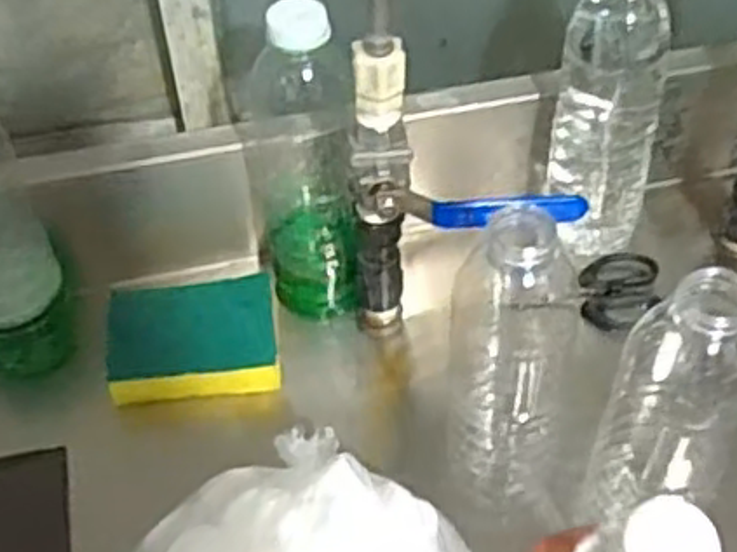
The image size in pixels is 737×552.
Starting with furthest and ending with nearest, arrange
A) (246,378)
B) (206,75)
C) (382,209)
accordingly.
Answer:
1. (206,75)
2. (246,378)
3. (382,209)

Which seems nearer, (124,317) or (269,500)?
(269,500)

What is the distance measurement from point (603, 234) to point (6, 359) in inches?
15.36

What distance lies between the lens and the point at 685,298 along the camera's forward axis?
0.425 meters

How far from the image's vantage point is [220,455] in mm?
608

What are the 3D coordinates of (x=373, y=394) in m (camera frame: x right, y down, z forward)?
(0.003, 0.073, 0.635)

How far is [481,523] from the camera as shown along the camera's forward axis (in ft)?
1.912

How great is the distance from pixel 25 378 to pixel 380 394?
0.228 m

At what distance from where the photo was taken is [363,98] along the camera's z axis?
0.525 m

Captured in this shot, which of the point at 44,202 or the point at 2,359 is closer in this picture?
the point at 2,359

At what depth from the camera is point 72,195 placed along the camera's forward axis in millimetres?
718

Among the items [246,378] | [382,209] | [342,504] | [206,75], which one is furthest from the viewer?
[206,75]

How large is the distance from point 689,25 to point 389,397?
0.349 meters

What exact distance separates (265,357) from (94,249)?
17.9cm

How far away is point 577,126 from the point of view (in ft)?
2.076

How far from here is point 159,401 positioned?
61.9 cm

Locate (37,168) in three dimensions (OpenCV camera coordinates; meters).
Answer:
(-0.183, -0.060, 0.582)

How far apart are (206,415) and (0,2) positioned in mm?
296

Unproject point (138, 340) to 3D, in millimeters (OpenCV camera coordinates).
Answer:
(-138, 39, 626)

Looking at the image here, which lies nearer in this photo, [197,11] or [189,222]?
[197,11]

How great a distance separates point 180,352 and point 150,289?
0.152 ft

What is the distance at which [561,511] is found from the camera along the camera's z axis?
1.877ft

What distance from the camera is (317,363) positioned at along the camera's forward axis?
65.3 cm
